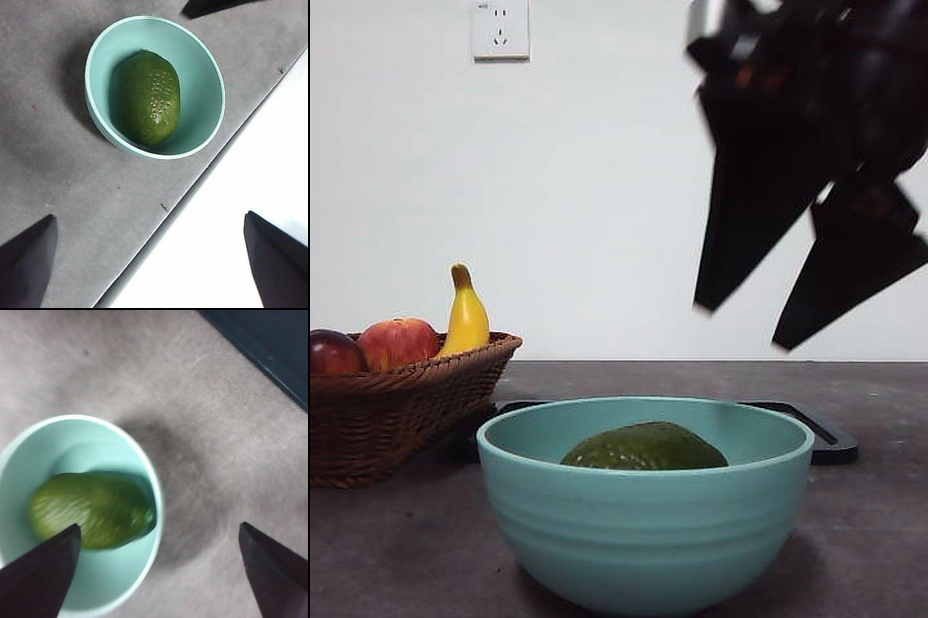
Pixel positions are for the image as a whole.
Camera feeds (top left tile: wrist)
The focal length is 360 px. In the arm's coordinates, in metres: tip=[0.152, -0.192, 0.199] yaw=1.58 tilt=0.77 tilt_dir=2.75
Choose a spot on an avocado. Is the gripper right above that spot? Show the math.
Avocado: at (148, 97)
Where the gripper would land: (72, 246)
Offset right in the image ≈ 0.042 m
Offset up in the image ≈ 0.110 m
Image right, in the arm's axes = (cos(yaw), sin(yaw)) = (cos(1.58), sin(1.58)) = (-0.009, 1.000)
Image up, in the arm's axes = (-sin(yaw), cos(yaw)) = (-1.000, -0.009)
Move = offset right × image right + offset up × image up = 0.042 × (-0.009, 1.000) + 0.110 × (-1.000, -0.009) = (-0.110, 0.041) m
Target = tip + move = (0.152, -0.192) + (-0.110, 0.041) = (0.042, -0.151) m
Length of the move = √((-0.110)² + 0.041²) = 0.117 m
Lined up (within 0.02 m)? 0.117 ≥ 0.02, so no
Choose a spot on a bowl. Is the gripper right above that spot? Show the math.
Bowl: at (200, 71)
Where the gripper would land: (72, 246)
Offset right in the image ≈ 0.096 m
Offset up in the image ≈ 0.149 m
Image right, in the arm's axes = (cos(yaw), sin(yaw)) = (cos(1.58), sin(1.58)) = (-0.009, 1.000)
Image up, in the arm's axes = (-sin(yaw), cos(yaw)) = (-1.000, -0.009)
Move = offset right × image right + offset up × image up = 0.096 × (-0.009, 1.000) + 0.149 × (-1.000, -0.009) = (-0.150, 0.095) m
Target = tip + move = (0.152, -0.192) + (-0.150, 0.095) = (0.002, -0.097) m
Length of the move = √((-0.150)² + 0.095²) = 0.178 m
Lined up (within 0.02 m)? 0.178 ≥ 0.02, so no
